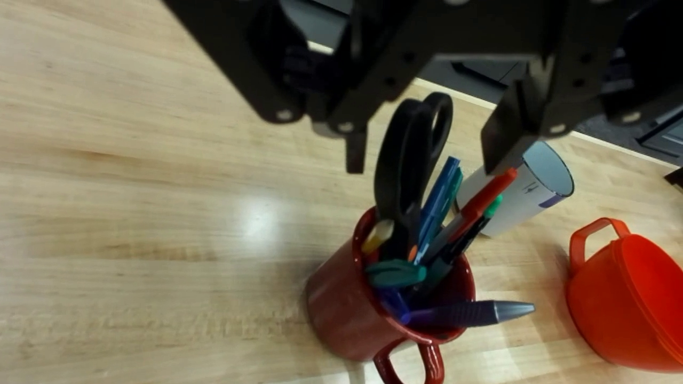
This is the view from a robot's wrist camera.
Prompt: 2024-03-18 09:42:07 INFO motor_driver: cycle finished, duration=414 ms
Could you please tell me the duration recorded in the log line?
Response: 414 ms

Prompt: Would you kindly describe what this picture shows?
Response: A dark gripper reaches over a dark red mug full of pens and scissors on a light wooden surface, with a white cup and a bright orange-red cup nearby.

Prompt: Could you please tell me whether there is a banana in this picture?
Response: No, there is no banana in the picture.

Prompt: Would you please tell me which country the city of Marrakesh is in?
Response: Marrakesh is in Morocco.

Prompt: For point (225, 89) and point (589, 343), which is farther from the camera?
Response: point (589, 343)

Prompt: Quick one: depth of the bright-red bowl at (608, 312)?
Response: 38.5cm

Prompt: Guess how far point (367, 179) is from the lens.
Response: 38.5cm

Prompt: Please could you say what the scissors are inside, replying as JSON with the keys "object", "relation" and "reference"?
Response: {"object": "scissors", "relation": "in", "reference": "dark red mug"}

